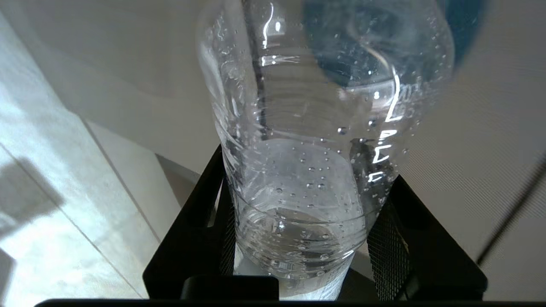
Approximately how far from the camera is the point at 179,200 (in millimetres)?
859

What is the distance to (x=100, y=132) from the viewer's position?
624mm

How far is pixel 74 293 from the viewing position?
72.4cm

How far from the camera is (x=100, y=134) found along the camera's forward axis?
625mm

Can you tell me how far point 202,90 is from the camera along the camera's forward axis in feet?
0.854

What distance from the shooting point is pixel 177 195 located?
33.24 inches

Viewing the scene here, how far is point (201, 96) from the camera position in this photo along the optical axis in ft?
0.876
